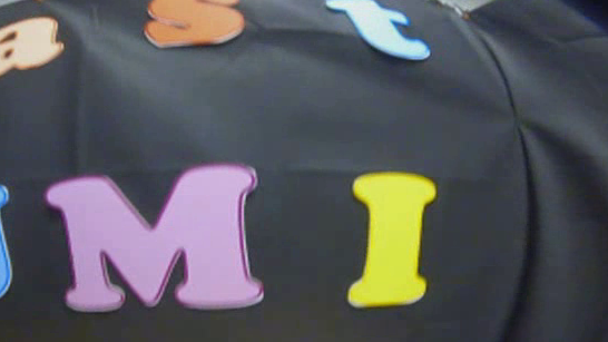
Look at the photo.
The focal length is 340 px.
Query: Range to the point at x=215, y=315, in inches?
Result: 21.1
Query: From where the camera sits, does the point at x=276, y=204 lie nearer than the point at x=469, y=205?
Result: yes
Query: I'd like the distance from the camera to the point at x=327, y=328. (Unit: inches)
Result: 22.8
